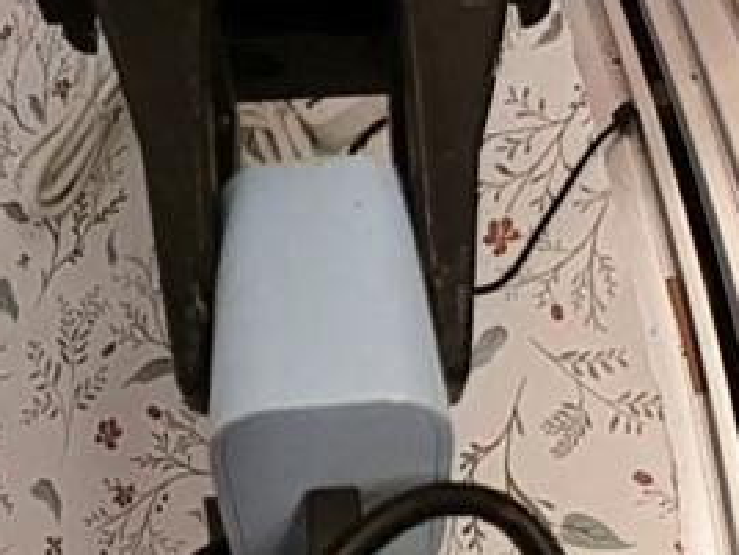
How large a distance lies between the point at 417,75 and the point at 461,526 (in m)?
0.323

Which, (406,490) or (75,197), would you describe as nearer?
(406,490)

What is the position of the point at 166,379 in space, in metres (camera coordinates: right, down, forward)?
(-0.105, 0.055, 0.487)

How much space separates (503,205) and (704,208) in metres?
0.100

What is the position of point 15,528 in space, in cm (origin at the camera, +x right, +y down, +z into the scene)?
(-18.9, 14.2, 48.0)

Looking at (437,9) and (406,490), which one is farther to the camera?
(437,9)

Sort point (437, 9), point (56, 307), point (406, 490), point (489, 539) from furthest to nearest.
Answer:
point (56, 307) → point (489, 539) → point (437, 9) → point (406, 490)

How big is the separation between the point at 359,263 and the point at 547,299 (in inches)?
13.37

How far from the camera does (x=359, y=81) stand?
17.9 cm

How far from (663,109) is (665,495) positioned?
197mm

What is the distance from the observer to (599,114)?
46.7cm

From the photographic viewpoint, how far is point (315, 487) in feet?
0.343

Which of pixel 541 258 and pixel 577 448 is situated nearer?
pixel 577 448

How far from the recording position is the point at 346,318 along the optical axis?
0.105 meters

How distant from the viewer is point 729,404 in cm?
40.7

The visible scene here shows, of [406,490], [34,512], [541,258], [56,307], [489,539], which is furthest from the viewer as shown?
[56,307]

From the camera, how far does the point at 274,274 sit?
4.34 inches

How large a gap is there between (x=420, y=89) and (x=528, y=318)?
0.325 meters

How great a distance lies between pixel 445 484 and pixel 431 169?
4.2cm

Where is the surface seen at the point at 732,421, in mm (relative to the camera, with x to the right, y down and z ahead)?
(164, 67, 404)

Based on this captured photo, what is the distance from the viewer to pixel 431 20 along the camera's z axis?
125mm

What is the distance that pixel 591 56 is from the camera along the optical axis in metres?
0.480

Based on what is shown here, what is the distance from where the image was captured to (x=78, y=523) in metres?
0.470
